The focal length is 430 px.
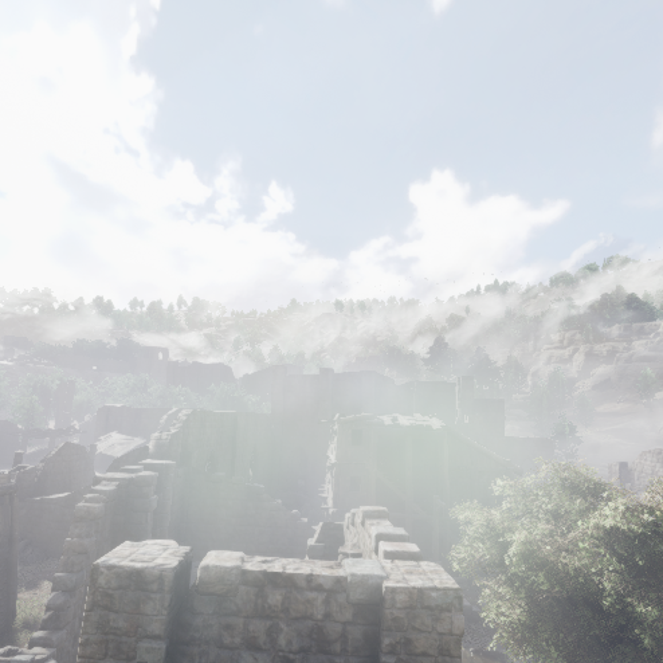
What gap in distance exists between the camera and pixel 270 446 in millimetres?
41050

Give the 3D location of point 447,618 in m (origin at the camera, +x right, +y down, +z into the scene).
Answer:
(1.87, 4.66, 6.69)

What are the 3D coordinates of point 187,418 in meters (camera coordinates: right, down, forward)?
(-8.88, 5.51, 25.97)

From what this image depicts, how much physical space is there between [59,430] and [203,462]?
25.8 m

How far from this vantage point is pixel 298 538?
24765 millimetres

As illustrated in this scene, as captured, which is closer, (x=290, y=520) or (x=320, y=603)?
(x=320, y=603)

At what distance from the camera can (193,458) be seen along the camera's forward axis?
25555mm

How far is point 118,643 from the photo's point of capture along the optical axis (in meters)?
6.32

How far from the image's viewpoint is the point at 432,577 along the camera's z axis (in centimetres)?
720

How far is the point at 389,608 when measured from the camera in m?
6.66

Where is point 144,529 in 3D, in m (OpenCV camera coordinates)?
(-7.24, 7.76, 16.06)

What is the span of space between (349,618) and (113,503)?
12383mm

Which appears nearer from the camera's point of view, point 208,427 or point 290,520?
point 290,520

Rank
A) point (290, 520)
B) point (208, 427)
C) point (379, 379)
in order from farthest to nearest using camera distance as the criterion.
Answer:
point (379, 379) → point (208, 427) → point (290, 520)

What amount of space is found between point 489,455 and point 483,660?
13.5 metres

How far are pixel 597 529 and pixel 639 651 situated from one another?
11.4 feet

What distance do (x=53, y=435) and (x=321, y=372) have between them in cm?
2898

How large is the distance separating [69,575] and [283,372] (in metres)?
31.0

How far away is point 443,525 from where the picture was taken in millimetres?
25721

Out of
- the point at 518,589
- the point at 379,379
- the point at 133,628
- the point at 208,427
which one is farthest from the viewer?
the point at 379,379

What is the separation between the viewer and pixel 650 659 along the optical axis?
32.0 ft

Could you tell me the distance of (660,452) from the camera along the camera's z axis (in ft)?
135
